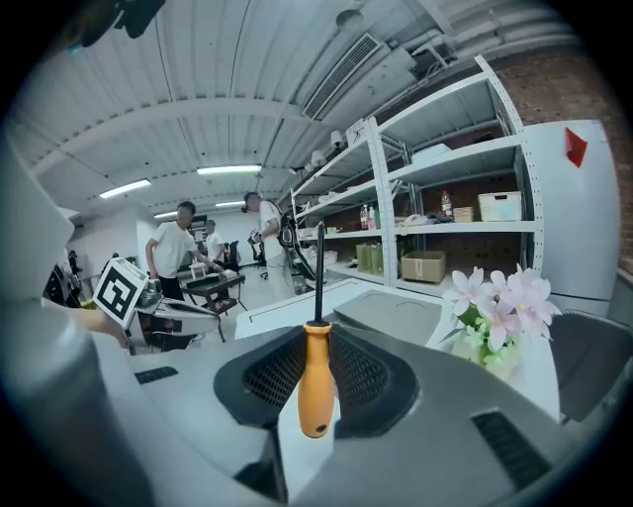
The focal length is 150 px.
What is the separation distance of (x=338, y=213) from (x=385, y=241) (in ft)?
5.263

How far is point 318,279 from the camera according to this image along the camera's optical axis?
118mm

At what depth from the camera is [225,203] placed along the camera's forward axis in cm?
444.9

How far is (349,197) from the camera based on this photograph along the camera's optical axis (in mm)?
1559

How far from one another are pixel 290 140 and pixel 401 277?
2904 millimetres

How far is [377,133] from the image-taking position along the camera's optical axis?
98.2 cm

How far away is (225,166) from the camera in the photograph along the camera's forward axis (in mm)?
2206

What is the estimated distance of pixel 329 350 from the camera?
0.101 m

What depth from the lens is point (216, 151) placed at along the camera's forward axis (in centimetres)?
216.1

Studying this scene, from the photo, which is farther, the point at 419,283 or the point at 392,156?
the point at 392,156

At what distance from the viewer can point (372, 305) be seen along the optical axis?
1.300 feet

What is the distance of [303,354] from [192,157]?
12.063ft

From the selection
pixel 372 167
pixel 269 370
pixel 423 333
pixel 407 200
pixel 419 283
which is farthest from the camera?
pixel 372 167

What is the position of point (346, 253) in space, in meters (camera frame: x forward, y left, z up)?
(2.599, -0.510, 0.034)

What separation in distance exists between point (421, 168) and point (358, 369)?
3.760ft

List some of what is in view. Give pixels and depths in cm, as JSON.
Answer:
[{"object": "screwdriver", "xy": [316, 381], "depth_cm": 10.2}]

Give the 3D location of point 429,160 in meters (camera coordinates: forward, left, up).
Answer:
(0.711, -0.693, 0.582)

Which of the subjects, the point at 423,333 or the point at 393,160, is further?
the point at 393,160
